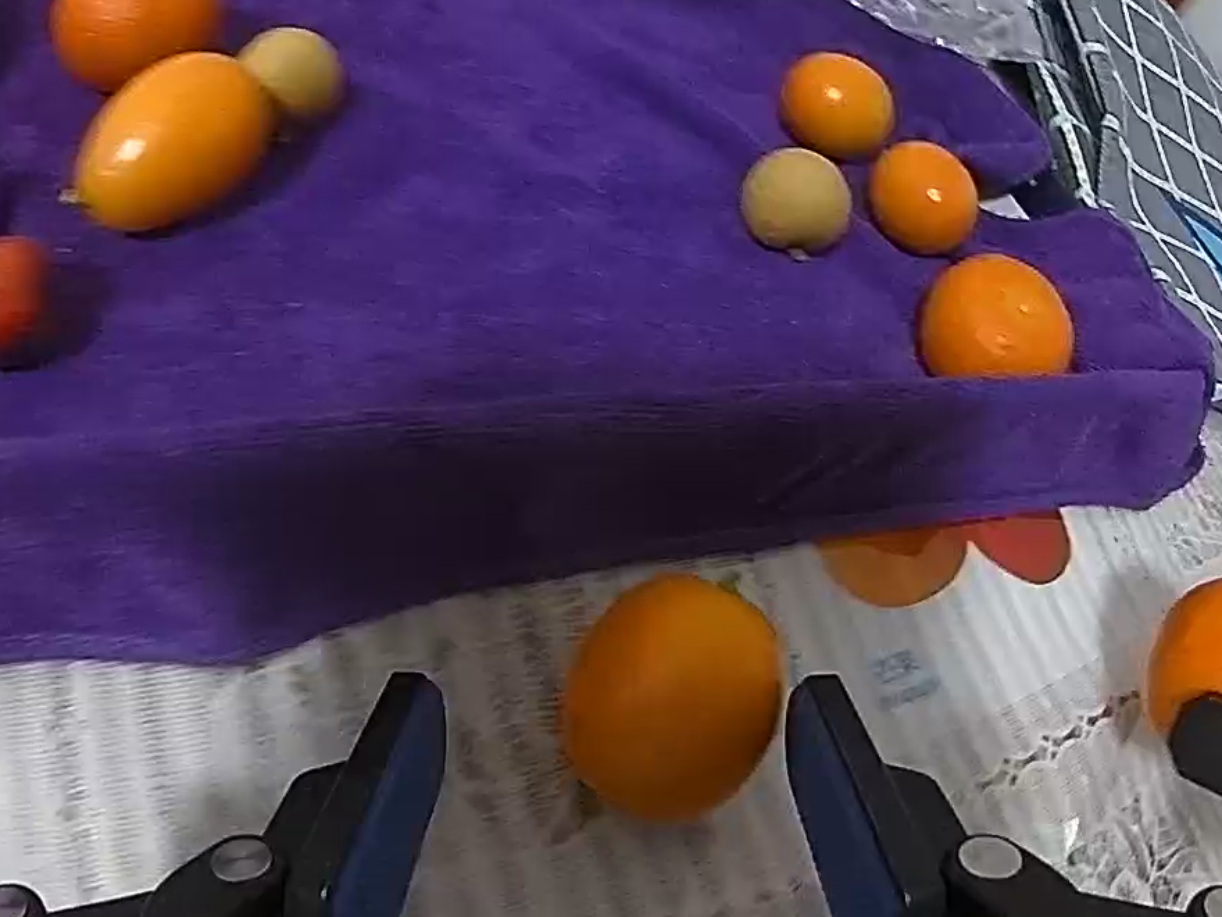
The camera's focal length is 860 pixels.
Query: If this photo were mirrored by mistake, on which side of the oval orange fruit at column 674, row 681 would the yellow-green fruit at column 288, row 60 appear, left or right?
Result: Right
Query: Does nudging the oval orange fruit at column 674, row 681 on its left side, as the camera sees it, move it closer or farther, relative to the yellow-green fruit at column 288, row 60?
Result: Farther
